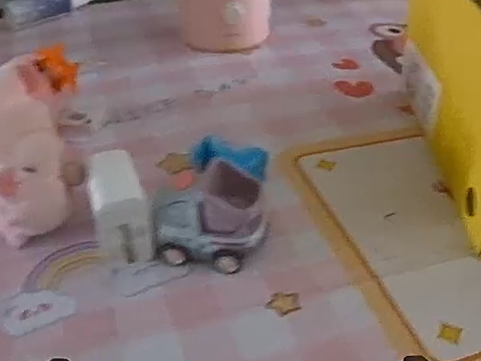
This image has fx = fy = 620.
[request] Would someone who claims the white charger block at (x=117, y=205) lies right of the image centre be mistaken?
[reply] Yes
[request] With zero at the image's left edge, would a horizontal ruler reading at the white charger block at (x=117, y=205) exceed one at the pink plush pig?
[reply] Yes
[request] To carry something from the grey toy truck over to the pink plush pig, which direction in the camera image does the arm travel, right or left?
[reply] Left
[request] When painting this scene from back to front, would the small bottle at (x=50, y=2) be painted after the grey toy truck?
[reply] No
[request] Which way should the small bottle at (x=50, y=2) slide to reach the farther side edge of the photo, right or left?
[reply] Right
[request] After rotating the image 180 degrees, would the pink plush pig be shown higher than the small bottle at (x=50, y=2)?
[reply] Yes
